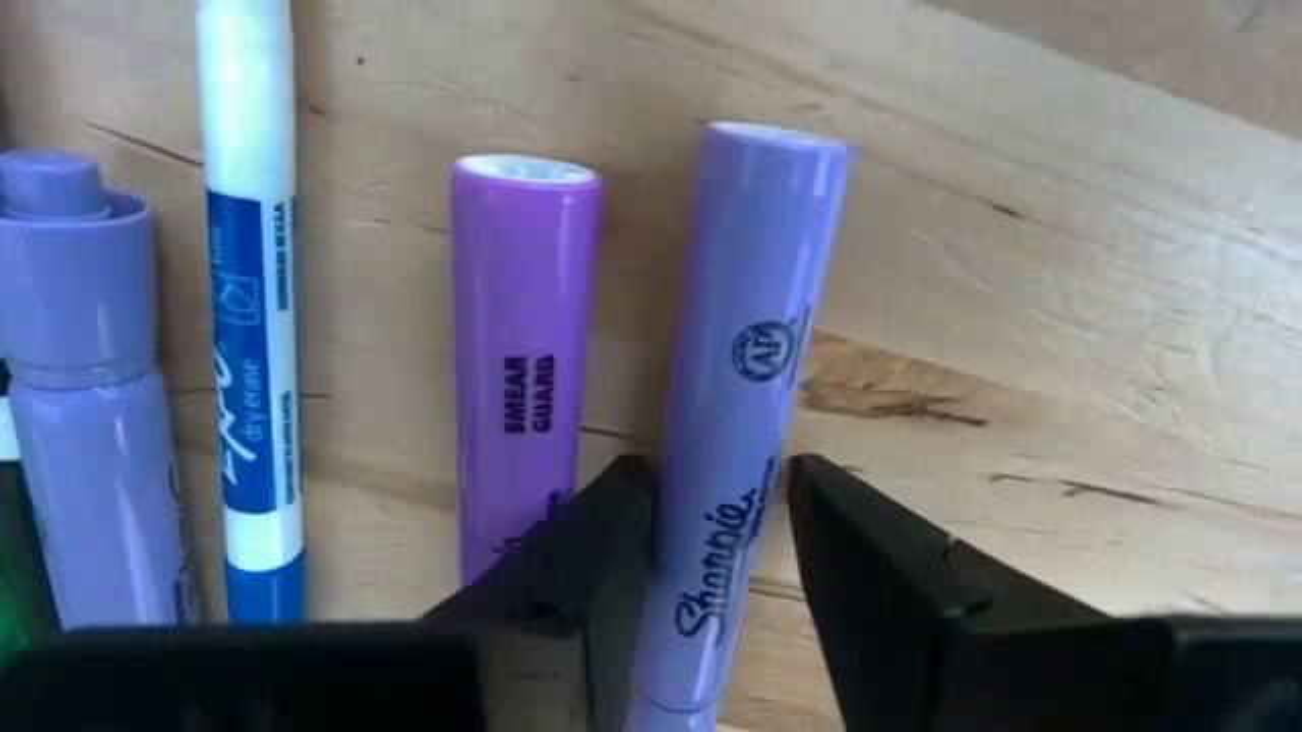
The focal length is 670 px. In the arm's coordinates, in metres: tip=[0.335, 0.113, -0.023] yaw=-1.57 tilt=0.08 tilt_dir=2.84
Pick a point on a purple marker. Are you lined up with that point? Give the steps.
Purple marker: pixel (525, 200)
Going straight down, the gripper lands at: (719, 481)
Gap right in the image: about -0.025 m
Gap up in the image: about 0.050 m
Image right, in the arm's axes = (cos(yaw), sin(yaw)) = (cos(-1.57), sin(-1.57)) = (0.001, -1.000)
Image up, in the arm's axes = (-sin(yaw), cos(yaw)) = (1.000, 0.001)
Move = gap right * image right + gap up * image up = -0.025 * (0.001, -1.000) + 0.050 * (1.000, 0.001) = (0.050, 0.025) m
New position = tip + move = (0.335, 0.113) + (0.050, 0.025) = (0.385, 0.138) m
Distance to move = sqrt(0.050^2 + 0.025^2) = 0.056 m
Lined up (within 0.02 m)? 0.056 >= 0.02, so no
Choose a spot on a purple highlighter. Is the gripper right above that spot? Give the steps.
Purple highlighter: pixel (78, 316)
Going straight down, the gripper lands at: (719, 481)
Gap right in the image: about -0.081 m
Gap up in the image: about 0.036 m
Image right, in the arm's axes = (cos(yaw), sin(yaw)) = (cos(-1.57), sin(-1.57)) = (0.001, -1.000)
Image up, in the arm's axes = (-sin(yaw), cos(yaw)) = (1.000, 0.001)
Move = gap right * image right + gap up * image up = -0.081 * (0.001, -1.000) + 0.036 * (1.000, 0.001) = (0.036, 0.081) m
New position = tip + move = (0.335, 0.113) + (0.036, 0.081) = (0.371, 0.194) m
Distance to move = sqrt(0.036^2 + 0.081^2) = 0.089 m
Lined up (within 0.02 m)? 0.089 >= 0.02, so no
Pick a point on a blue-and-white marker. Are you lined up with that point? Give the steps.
Blue-and-white marker: pixel (247, 33)
Going straight down, the gripper lands at: (719, 481)
Gap right in the image: about -0.055 m
Gap up in the image: about 0.066 m
Image right, in the arm's axes = (cos(yaw), sin(yaw)) = (cos(-1.57), sin(-1.57)) = (0.001, -1.000)
Image up, in the arm's axes = (-sin(yaw), cos(yaw)) = (1.000, 0.001)
Move = gap right * image right + gap up * image up = -0.055 * (0.001, -1.000) + 0.066 * (1.000, 0.001) = (0.066, 0.055) m
New position = tip + move = (0.335, 0.113) + (0.066, 0.055) = (0.401, 0.168) m
Distance to move = sqrt(0.066^2 + 0.055^2) = 0.086 m
Lined up (within 0.02 m)? 0.086 >= 0.02, so no
